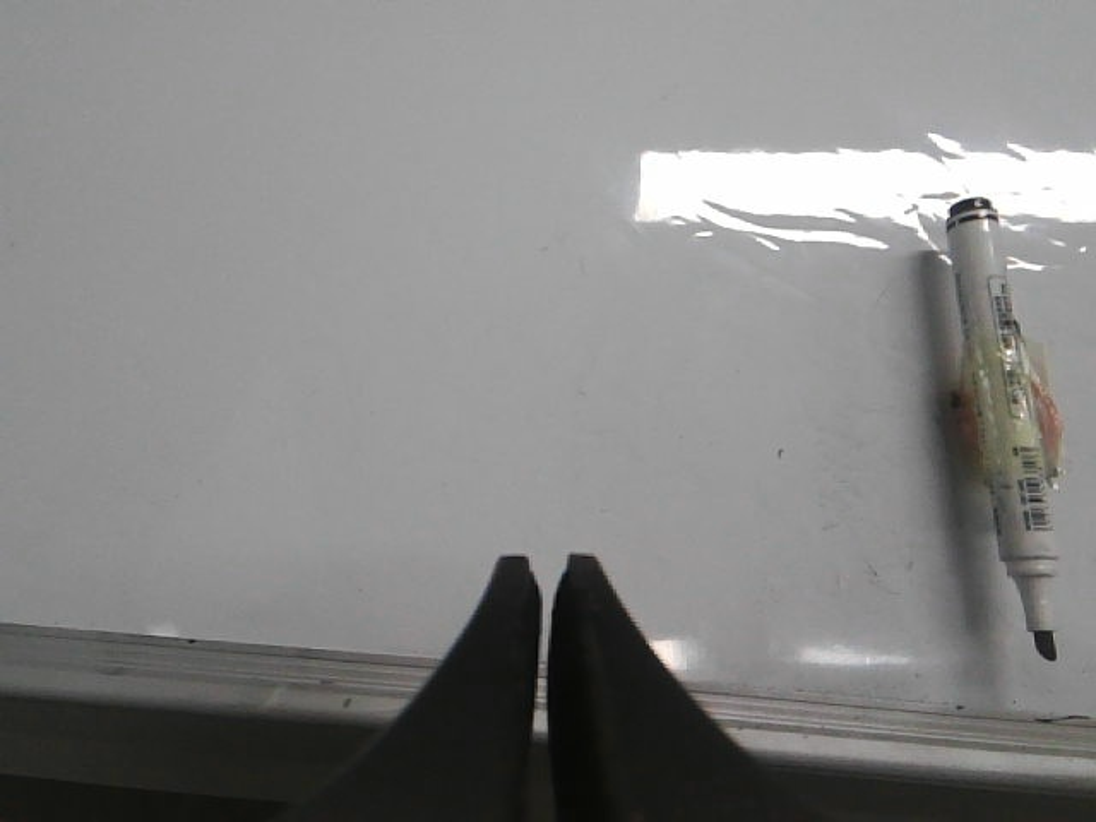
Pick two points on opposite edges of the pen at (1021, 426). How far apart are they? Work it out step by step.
Real size ≈ 2.2 cm
Opposite edges: (979, 436), (1048, 421)
Size in pixels = sqrt((1048 - 979)^2 + (436 - 421)^2) = 71 px
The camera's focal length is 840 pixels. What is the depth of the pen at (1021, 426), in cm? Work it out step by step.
Depth = focal length * real size / size in pixels = 840 * 2.2 / 71 = 26.0 cm
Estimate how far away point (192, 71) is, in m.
0.30
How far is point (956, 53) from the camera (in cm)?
30.3
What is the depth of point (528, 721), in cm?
7.4
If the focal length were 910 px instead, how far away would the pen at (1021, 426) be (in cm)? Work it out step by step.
Depth = focal length * real size / size in pixels = 910 * 2.2 / 71 = 28.2 cm
